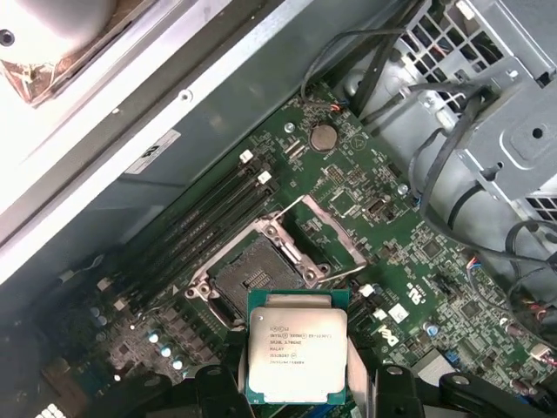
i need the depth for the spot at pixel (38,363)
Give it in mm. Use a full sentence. The spot at pixel (38,363) appears at a camera distance of 237 mm.
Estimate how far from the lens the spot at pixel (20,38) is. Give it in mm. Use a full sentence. The range from the camera to the spot at pixel (20,38) is 273 mm.
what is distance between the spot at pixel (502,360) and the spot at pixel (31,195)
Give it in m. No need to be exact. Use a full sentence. The direct distance between the spot at pixel (502,360) and the spot at pixel (31,195) works out to 0.34 m.
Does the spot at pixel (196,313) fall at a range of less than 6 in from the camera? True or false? False.
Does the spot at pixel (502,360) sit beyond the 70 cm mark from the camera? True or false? False.
